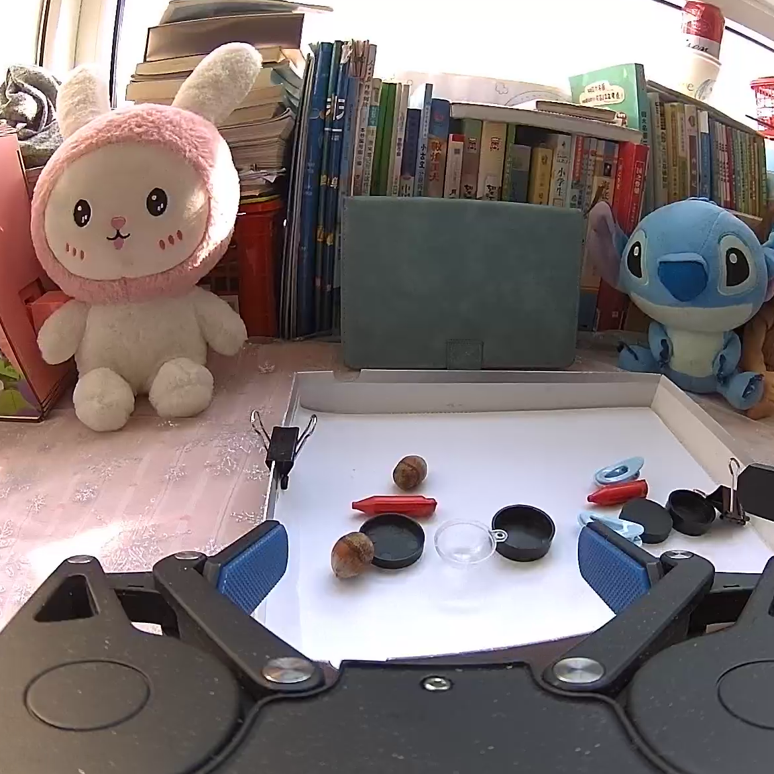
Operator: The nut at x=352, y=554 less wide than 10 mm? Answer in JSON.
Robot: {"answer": false}
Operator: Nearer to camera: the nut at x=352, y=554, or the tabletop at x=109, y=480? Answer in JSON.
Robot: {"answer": "nut"}
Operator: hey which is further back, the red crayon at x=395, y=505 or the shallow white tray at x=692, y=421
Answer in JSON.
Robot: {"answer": "shallow white tray"}
